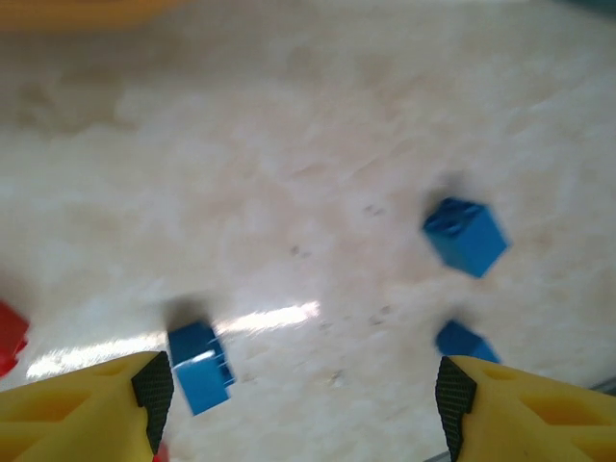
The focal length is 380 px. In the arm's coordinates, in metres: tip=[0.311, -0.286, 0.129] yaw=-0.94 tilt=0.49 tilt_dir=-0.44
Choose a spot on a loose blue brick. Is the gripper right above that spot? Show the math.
Loose blue brick: at (200, 366)
Spot straight below the gripper: (208, 252)
Gap right in the image ≈ -0.012 m
Gap up in the image ≈ -0.046 m
Image right, in the arm's axes = (cos(yaw), sin(yaw)) = (cos(-0.94), sin(-0.94)) = (0.590, -0.808)
Image up, in the arm's axes = (-sin(yaw), cos(yaw)) = (0.808, 0.590)
Move = gap right × image right + gap up × image up = -0.012 × (0.590, -0.808) + (-0.046) × (0.808, 0.590) = (-0.044, -0.017) m
Goal = tip + move = (0.311, -0.286) + (-0.044, -0.017) = (0.267, -0.303) m
Length of the move = √((-0.044)² + (-0.017)²) = 0.047 m
Lined up (within 0.02 m)? 0.047 ≥ 0.02, so no
